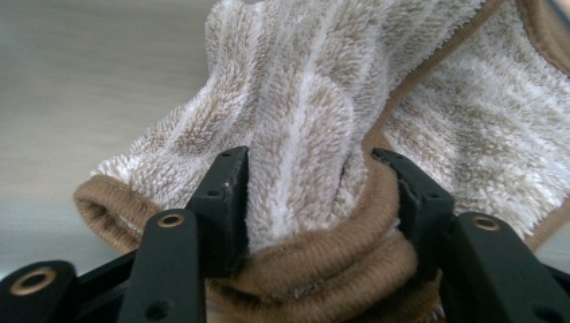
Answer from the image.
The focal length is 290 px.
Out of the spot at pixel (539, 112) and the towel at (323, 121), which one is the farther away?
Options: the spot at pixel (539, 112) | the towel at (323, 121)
the spot at pixel (539, 112)
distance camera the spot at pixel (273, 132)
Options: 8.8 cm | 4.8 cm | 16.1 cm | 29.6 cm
8.8 cm
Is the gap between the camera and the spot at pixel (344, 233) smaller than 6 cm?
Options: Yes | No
No
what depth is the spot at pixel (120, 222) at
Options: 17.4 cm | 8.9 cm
8.9 cm
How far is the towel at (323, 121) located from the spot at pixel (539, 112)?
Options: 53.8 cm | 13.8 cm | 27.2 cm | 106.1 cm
13.8 cm
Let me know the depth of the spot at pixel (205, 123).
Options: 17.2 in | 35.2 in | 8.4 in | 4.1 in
4.1 in
